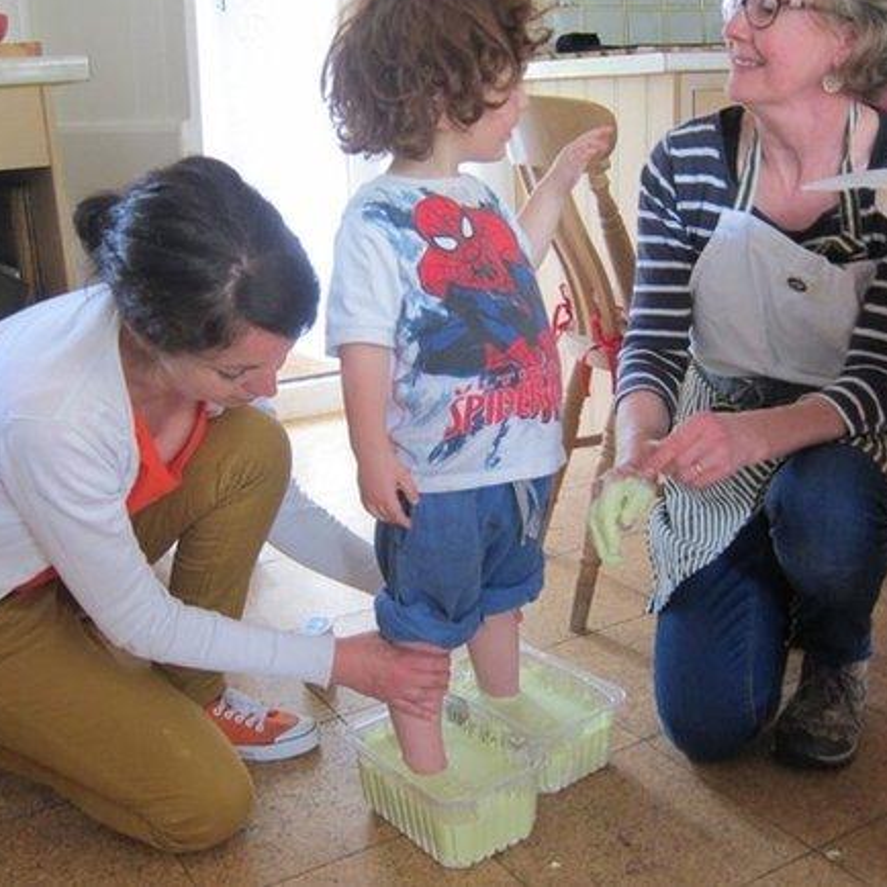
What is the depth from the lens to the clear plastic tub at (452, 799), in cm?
128.1
